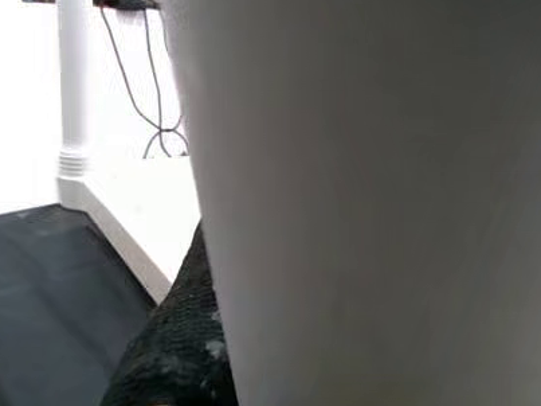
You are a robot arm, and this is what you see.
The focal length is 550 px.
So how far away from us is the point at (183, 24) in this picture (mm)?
50
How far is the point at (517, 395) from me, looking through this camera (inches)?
2.3
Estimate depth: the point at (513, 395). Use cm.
5.7
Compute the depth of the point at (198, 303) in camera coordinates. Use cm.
7.1
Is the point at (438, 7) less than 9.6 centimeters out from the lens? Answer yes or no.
Yes.
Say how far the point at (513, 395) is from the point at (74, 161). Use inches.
20.7
